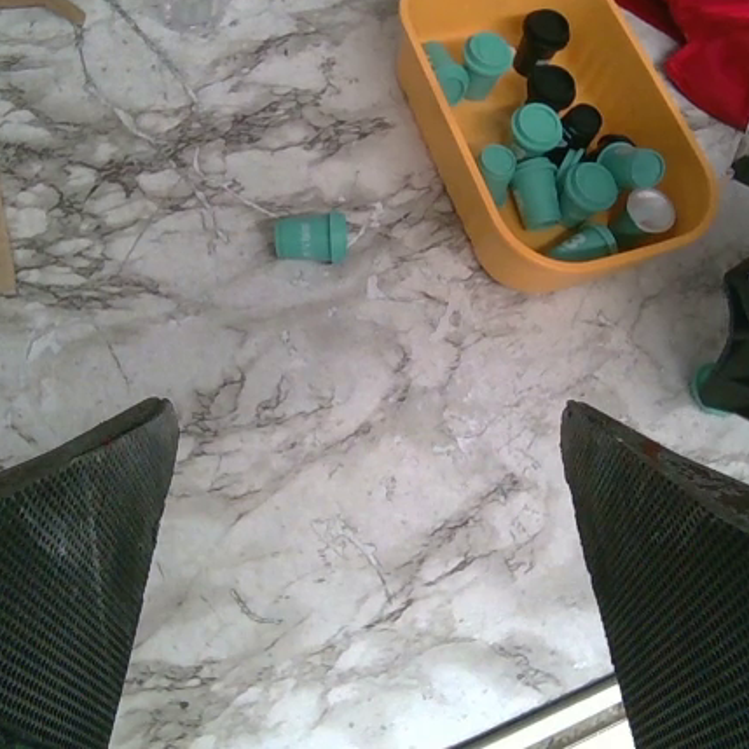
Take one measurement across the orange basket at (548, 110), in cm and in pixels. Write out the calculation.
True span ≈ 16.6 cm
Opposite edges: (436, 161), (651, 65)
Span in the image = sqrt((651 - 436)^2 + (161 - 65)^2) = 235 px
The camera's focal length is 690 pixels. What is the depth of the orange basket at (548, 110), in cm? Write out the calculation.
Distance from the camera = focal length * true span / span in the image = 690 * 16.6 / 235 = 48.7 cm
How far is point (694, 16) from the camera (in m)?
0.555
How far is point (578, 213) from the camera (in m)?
0.454
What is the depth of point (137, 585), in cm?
12.7
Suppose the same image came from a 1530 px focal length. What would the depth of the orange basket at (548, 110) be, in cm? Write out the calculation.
Distance from the camera = focal length * true span / span in the image = 1530 * 16.6 / 235 = 108.1 cm
